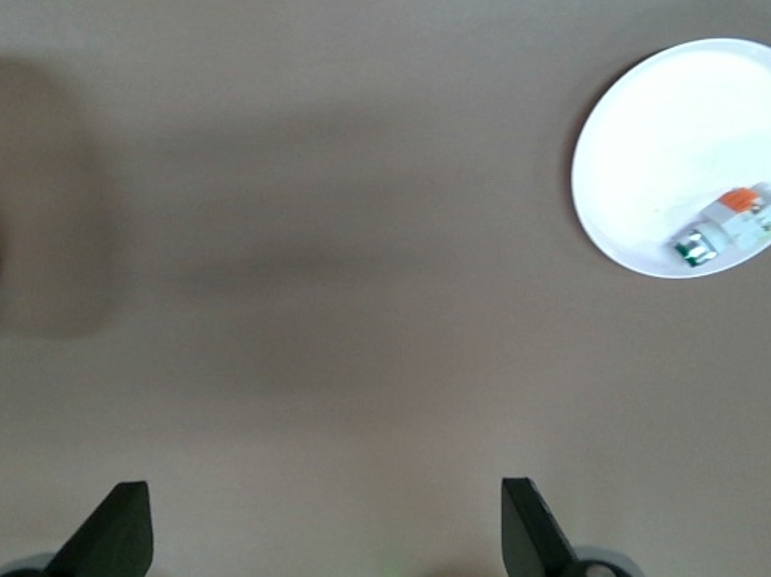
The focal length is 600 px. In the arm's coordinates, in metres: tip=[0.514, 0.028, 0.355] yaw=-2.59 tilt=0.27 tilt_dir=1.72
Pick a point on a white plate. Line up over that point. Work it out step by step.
White plate: at (711, 117)
Going straight down, the gripper lands at: (393, 191)
Offset right in the picture ~ 0.243 m
Offset up in the picture ~ 0.062 m
Picture right, in the arm's axes = (cos(yaw), sin(yaw)) = (cos(-2.59), sin(-2.59)) = (-0.852, -0.524)
Picture up, in the arm's axes = (-sin(yaw), cos(yaw)) = (0.524, -0.852)
Move = offset right * picture right + offset up * picture up = 0.243 * (-0.852, -0.524) + 0.062 * (0.524, -0.852) = (-0.175, -0.180) m
Goal = tip + move = (0.514, 0.028) + (-0.175, -0.180) = (0.339, -0.152) m
Distance to move = sqrt((-0.175)**2 + (-0.180)**2) = 0.251 m
Already lined up (within 0.02 m)? 0.251 >= 0.02, so no
